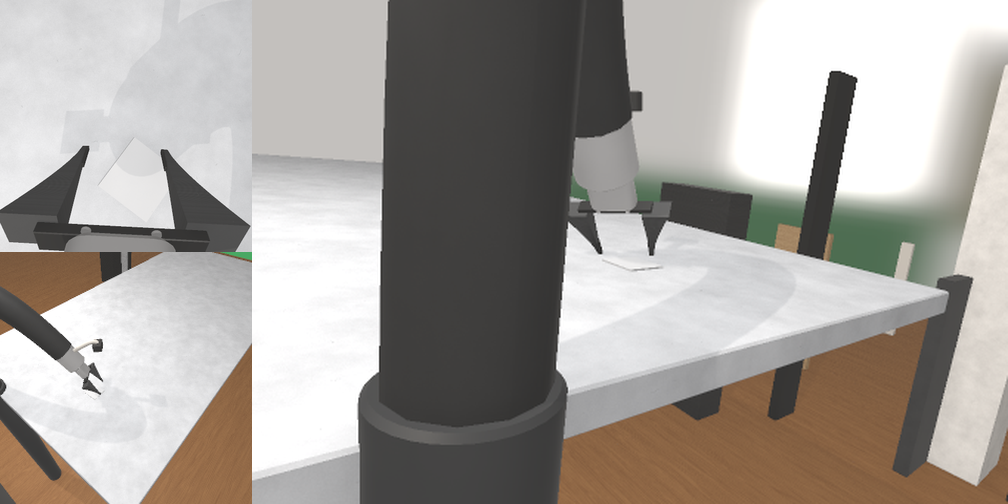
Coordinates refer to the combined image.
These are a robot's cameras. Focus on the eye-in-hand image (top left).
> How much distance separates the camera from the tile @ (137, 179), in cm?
17.2 centimeters
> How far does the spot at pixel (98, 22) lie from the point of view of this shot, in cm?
18.5 centimeters
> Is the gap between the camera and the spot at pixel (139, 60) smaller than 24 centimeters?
yes
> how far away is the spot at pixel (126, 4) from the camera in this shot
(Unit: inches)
7.5 inches
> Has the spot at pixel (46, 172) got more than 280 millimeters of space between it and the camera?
no
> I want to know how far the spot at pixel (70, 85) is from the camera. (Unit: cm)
17.6 centimeters
